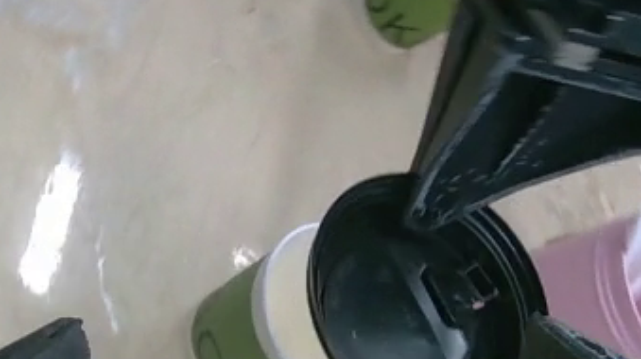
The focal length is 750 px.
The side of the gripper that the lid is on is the right.
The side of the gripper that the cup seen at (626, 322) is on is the right.
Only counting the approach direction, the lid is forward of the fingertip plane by 70mm.
